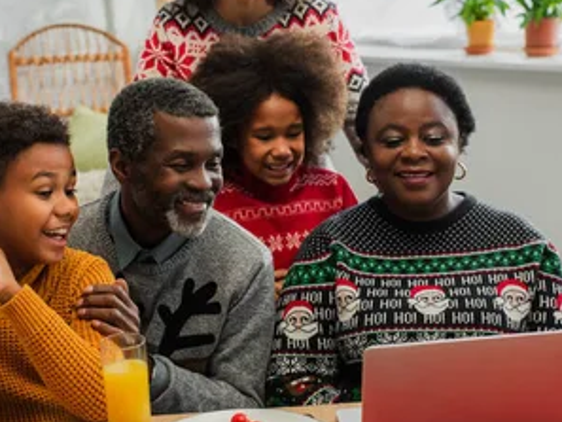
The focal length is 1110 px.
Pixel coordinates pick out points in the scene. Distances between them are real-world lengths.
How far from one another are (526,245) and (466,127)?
0.26 meters

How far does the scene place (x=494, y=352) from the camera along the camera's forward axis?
4.10 ft

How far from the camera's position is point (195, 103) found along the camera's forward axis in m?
1.84

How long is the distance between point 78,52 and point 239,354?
3.54 metres

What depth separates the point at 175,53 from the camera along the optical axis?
8.69 ft

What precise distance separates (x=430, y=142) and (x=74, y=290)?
63cm

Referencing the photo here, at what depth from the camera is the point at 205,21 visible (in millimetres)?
2668

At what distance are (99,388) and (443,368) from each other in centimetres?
55

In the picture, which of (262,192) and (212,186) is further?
(262,192)

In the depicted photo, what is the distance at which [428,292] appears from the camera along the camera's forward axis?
5.86 ft

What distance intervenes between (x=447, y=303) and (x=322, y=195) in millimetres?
580

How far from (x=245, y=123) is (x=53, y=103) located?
124 inches

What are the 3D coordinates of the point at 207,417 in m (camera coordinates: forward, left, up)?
(1.53, 0.10, -0.29)

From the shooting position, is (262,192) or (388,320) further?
(262,192)

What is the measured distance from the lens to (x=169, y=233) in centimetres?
190

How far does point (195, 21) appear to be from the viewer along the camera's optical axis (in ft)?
8.76

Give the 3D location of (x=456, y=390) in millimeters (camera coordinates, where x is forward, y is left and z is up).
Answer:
(1274, -201, -206)

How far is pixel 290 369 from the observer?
5.95ft

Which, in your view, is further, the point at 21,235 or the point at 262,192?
the point at 262,192

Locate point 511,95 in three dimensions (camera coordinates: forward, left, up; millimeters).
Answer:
(4176, -861, 430)

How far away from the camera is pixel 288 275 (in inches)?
73.2
